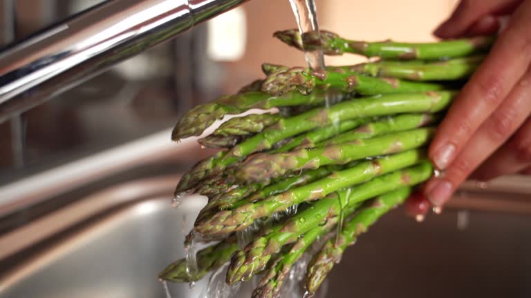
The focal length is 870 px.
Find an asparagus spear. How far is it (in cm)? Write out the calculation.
Location: (316, 122)
Edges: (179, 182), (455, 93)
Apparent span = sqrt((455 - 179)**2 + (182 - 93)**2) = 290 px
True span ~ 15.0 cm
Distance from the camera = focal length * true span / apparent span = 870 * 15.0 / 290 = 45.0 cm
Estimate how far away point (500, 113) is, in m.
0.491
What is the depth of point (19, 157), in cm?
62.6
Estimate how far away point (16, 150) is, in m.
0.625
